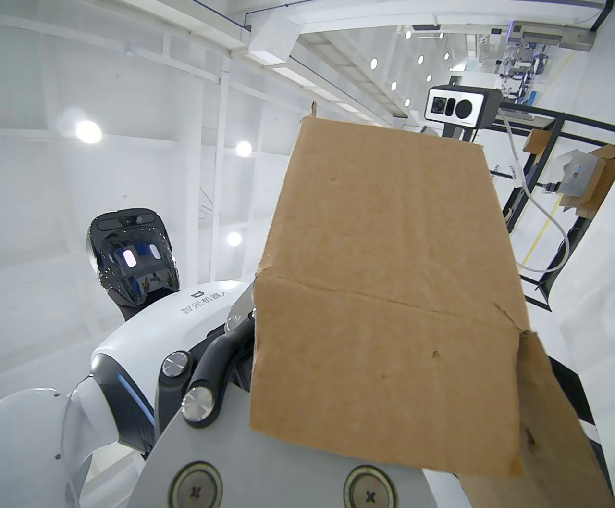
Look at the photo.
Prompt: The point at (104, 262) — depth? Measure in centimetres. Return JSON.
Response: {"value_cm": 41.2}

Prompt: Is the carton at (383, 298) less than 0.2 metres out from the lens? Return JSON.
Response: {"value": true}

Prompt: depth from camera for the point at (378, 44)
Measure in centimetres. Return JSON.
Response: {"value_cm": 396.3}

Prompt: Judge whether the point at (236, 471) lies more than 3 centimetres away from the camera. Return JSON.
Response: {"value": true}

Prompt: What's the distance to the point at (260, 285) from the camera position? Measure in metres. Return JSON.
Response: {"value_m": 0.065}

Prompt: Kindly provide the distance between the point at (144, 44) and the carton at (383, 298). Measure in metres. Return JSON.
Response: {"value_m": 3.726}

